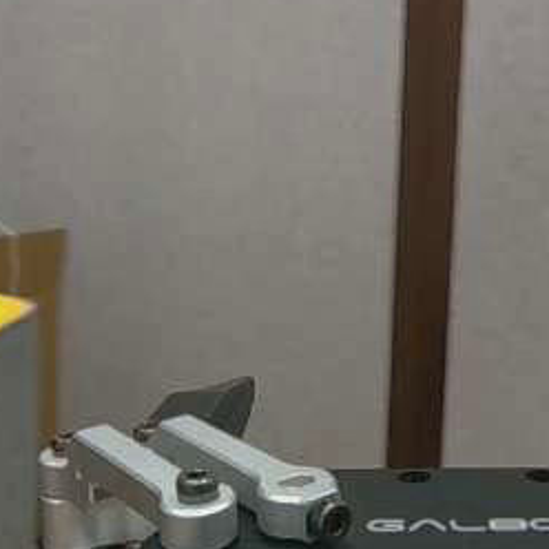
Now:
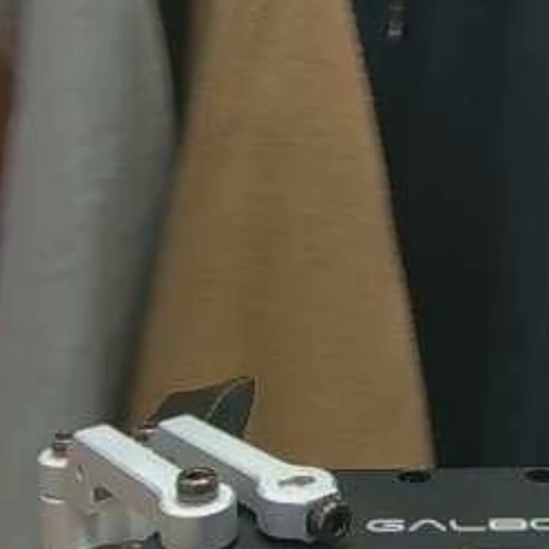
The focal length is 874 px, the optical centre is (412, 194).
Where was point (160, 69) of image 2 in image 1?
out of view
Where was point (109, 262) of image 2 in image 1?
out of view
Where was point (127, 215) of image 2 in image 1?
out of view
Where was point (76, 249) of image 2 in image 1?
out of view
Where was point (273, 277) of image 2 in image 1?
out of view
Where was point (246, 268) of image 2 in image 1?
out of view
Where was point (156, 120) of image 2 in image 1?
out of view
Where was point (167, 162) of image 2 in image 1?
out of view
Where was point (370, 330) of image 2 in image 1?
out of view
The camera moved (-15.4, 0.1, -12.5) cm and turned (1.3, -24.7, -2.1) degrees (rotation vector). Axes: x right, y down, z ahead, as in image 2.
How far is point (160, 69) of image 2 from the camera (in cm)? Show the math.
Same point in image 1: out of view, so can't triangulate
Depth by eye ≈ 43.7 cm
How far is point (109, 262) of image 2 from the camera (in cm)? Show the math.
Same point in image 1: out of view, so can't triangulate
Depth by eye ≈ 39.4 cm
